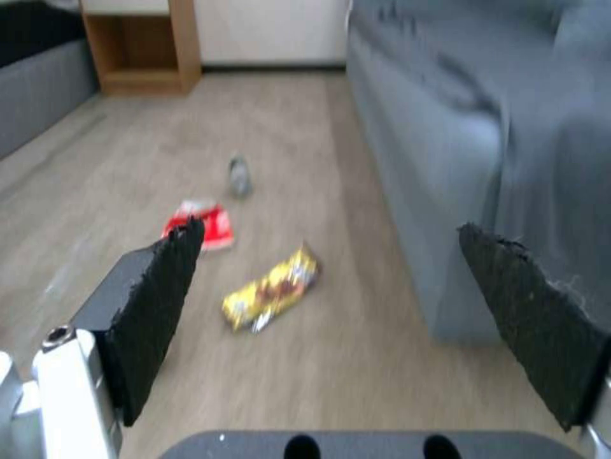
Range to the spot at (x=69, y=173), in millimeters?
965 millimeters
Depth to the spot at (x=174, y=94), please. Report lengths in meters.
1.507 meters
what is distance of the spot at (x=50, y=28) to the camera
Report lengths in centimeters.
127.8 centimeters
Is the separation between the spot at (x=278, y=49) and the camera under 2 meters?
yes
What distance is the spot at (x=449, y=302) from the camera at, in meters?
0.498 meters
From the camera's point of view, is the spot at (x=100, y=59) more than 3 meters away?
no
